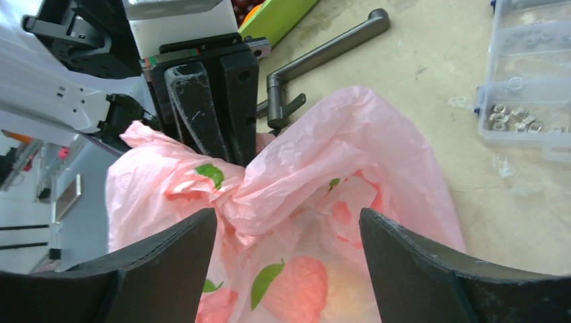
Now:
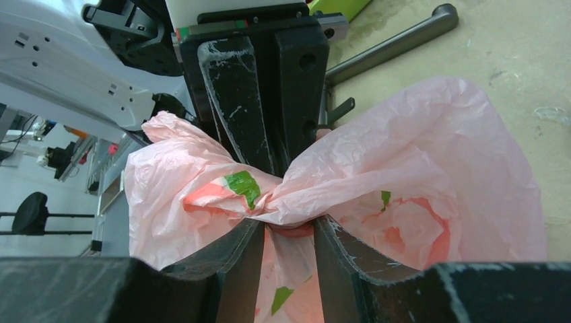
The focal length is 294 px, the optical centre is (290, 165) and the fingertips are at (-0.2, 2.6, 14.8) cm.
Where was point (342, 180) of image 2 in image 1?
[288, 177]
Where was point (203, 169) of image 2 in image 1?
[176, 167]
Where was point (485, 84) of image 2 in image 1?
[412, 79]
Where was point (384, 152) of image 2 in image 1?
[314, 150]
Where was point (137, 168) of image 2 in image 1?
[117, 177]
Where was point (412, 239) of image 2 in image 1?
[356, 206]
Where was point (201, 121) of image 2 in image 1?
[165, 123]
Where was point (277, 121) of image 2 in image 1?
[227, 119]
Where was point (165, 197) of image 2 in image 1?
[144, 197]
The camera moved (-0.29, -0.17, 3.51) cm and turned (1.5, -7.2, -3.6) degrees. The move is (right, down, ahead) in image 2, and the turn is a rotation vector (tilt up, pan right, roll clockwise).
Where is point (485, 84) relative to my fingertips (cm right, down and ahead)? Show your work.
Same point in image 1: (412, 79)
Lens distortion: small, but there's too little parallax to triangulate reliably
Depth by eye ≈ 29.1 cm
Right of the camera ≈ 19.5 cm
Down from the camera ≈ -8.2 cm
From the fingertips = (right, down, depth) − fingertips = (19.5, -8.2, 29.1) − (-0.2, 2.6, 14.8) = (19.7, -10.8, 14.3) cm
Between the fingers? no
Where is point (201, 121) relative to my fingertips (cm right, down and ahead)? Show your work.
Same point in image 1: (165, 123)
Lens distortion: small
Without the rotation = (165, 123) rotated by (-1.5, 7.2, 3.6) degrees = (209, 126)
Disparity in x = 209 − 201 = 8 px, too small to triangulate
Depth by eye ≈ 16.6 cm
Right of the camera = (x − centre x) × depth ÷ focal length = (201 − 290) × 16.6 ÷ 294 = -5.0 cm
Down from the camera = (y − centre y) × depth ÷ focal length = (121 − 165) × 16.6 ÷ 294 = -2.5 cm
From the fingertips = (right, down, depth) − fingertips = (-5.0, -2.5, 16.6) − (-0.2, 2.6, 14.8) = (-4.8, -5.1, 1.8) cm
Between the fingers? no
